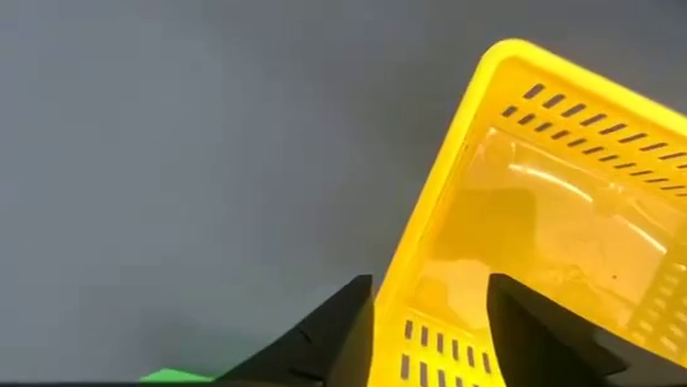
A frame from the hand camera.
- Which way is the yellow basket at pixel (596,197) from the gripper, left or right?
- Right.
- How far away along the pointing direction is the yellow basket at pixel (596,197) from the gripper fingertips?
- Approx. 70 millimetres.
